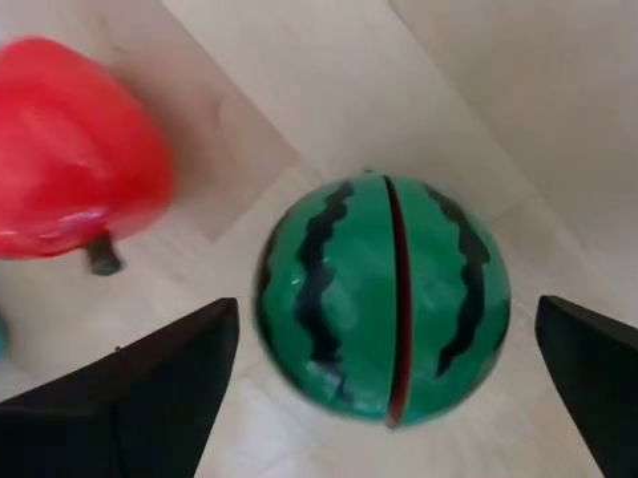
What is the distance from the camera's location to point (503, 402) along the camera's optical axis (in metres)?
0.14

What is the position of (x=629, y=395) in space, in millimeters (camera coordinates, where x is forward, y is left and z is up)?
(72, -54, -27)

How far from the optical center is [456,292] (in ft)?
0.26

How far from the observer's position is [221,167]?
5.55 inches

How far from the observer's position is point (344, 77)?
118mm

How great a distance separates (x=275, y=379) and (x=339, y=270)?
104mm

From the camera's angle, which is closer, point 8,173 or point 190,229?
point 8,173

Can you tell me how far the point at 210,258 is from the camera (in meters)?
0.16

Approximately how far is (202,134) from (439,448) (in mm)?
141

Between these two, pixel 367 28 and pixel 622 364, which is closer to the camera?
pixel 622 364

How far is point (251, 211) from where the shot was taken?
0.473 ft

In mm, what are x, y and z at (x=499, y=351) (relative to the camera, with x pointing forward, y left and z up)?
(88, -38, -24)

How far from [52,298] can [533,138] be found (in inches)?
7.68

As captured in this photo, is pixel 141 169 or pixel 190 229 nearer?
pixel 141 169

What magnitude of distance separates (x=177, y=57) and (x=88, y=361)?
145 millimetres

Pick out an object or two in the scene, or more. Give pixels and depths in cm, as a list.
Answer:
- ball (380, 299): 8.0 cm

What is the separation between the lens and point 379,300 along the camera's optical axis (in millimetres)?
80

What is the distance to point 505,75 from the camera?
0.348 feet
